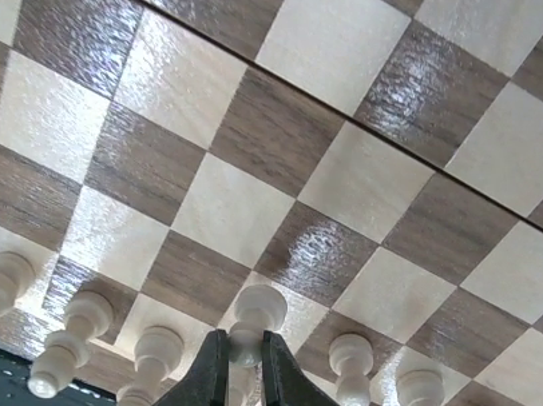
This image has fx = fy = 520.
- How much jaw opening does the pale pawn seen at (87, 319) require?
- Roughly 14 mm
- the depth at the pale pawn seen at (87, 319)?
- Roughly 183 mm
